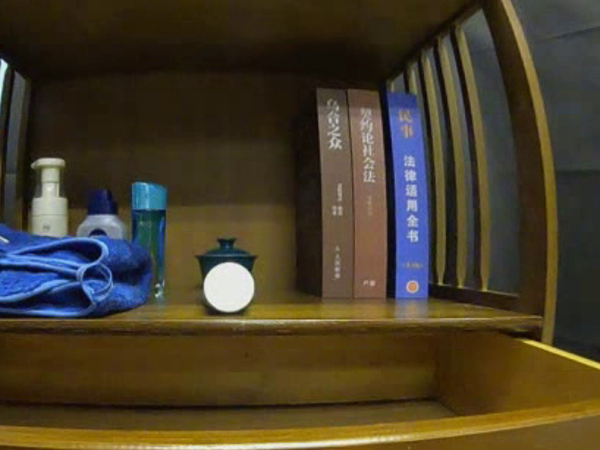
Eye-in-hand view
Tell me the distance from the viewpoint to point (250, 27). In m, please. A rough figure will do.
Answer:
0.54 m
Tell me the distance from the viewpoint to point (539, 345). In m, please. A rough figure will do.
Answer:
0.32 m
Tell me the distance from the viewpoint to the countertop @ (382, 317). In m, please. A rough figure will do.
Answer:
0.34 m
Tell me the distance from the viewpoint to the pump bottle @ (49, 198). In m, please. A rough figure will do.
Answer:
0.49 m
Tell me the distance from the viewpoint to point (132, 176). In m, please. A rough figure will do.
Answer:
0.63 m
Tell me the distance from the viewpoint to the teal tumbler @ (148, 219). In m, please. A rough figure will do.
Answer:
0.50 m
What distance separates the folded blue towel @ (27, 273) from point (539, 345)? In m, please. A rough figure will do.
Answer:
0.38 m
